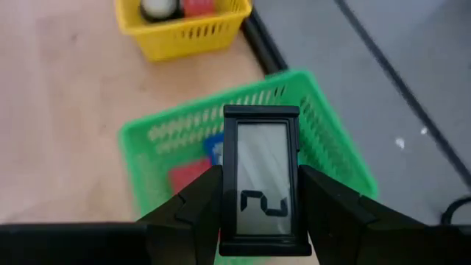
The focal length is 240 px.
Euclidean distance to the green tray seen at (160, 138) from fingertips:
101 millimeters
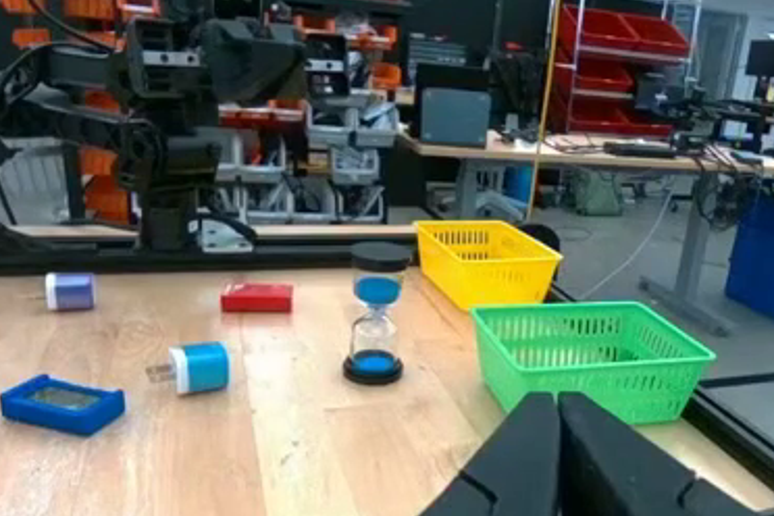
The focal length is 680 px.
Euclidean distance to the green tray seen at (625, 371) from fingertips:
351 millimeters
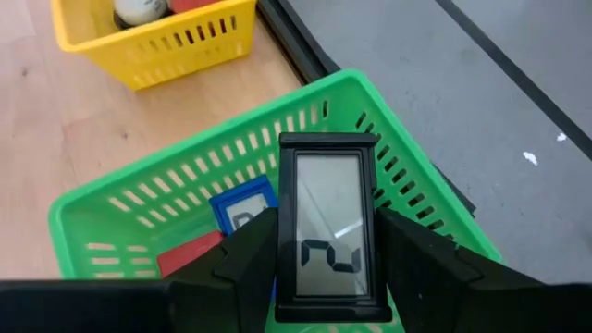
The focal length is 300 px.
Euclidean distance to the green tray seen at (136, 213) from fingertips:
96 millimeters
